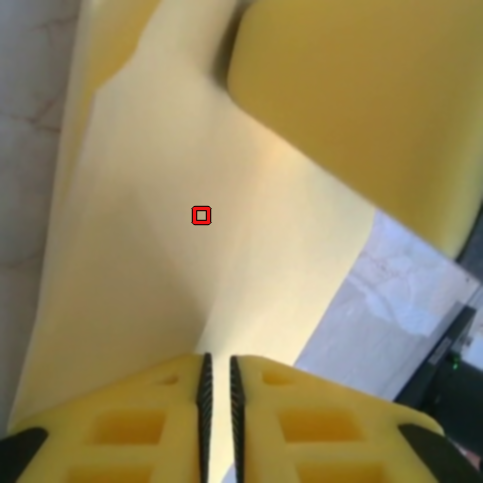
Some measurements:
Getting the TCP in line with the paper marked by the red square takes 0.1 in to the left and 1.4 in up.
